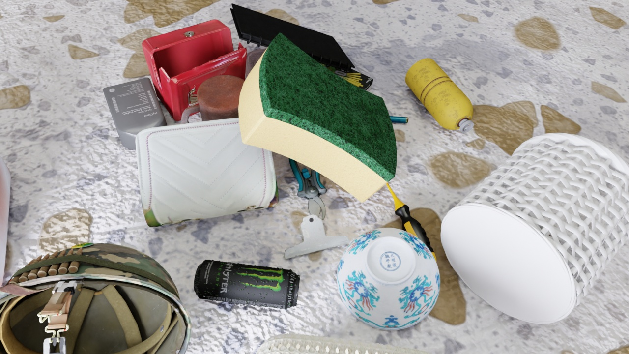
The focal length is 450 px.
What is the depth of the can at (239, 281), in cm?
60.6
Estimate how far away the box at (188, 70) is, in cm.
82.2
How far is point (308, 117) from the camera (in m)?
0.672
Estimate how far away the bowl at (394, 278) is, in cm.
60.6
